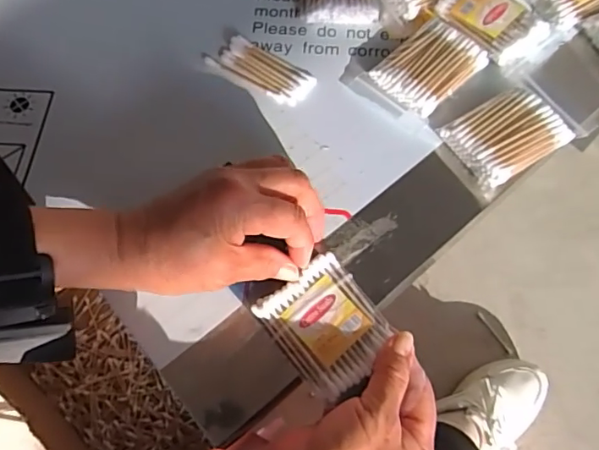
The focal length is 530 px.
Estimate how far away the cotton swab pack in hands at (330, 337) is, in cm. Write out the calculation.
Opposite edges: (290, 282), (364, 378)
Actual size ≈ 7.6 cm
Size in pixels = √((364 - 290)² + (378 - 282)²) = 121 px
Depth = focal length × actual size / size in pixels = 530 × 7.6 / 121 = 33.3 cm
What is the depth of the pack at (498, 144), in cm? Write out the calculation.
Opposite edges: (463, 162), (550, 106)
Actual size ≈ 7.5 cm
Size in pixels = √((550 - 463)² + (162 - 106)²) = 103 px
Depth = focal length × actual size / size in pixels = 530 × 7.5 / 103 = 38.6 cm
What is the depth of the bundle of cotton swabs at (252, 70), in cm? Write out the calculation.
Opposite edges: (220, 48), (308, 95)
Actual size ≈ 7.8 cm
Size in pixels = √((308 - 220)² + (95 - 48)²) = 100 px
Depth = focal length × actual size / size in pixels = 530 × 7.8 / 100 = 41.3 cm
